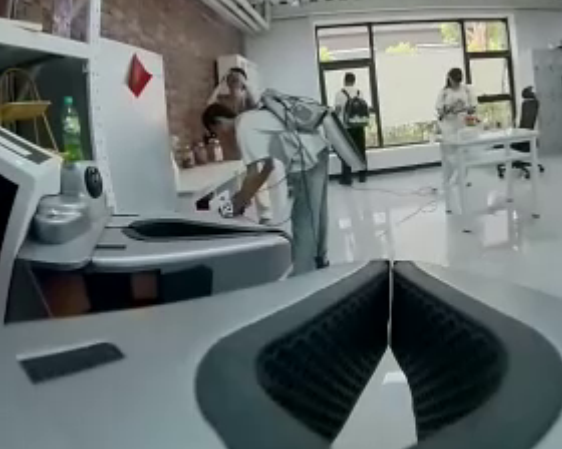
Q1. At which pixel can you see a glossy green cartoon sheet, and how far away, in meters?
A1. not in this picture

